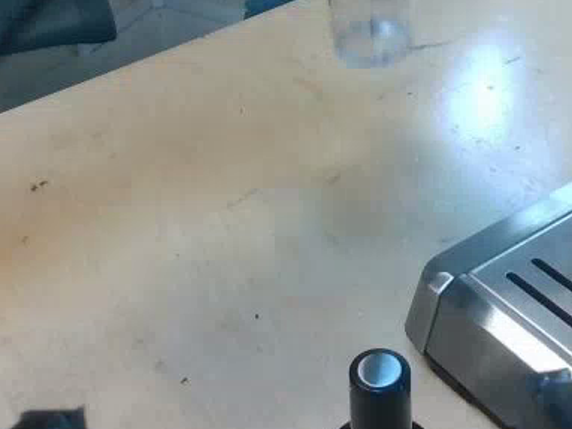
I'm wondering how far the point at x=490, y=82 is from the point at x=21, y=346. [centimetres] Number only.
36.0

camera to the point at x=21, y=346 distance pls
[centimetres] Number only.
48.5

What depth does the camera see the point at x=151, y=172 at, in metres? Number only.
0.594

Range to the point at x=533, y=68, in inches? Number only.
25.6

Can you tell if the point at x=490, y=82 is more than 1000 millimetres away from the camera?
No

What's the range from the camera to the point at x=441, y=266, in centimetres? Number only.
42.5

